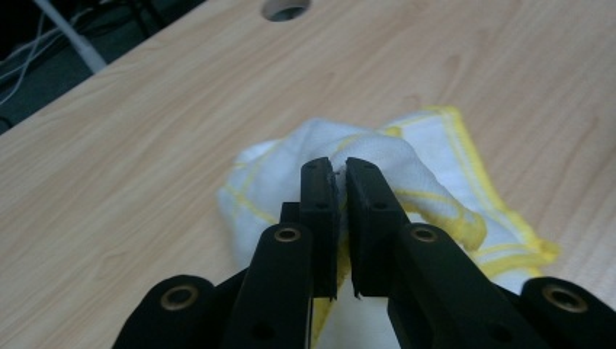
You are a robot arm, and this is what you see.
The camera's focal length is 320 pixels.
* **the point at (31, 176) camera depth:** 0.245 m.
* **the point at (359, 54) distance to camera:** 0.251 m.
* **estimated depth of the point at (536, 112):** 0.196 m.
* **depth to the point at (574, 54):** 0.214 m.
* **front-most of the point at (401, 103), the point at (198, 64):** The point at (401, 103).
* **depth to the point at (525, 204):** 0.169 m.
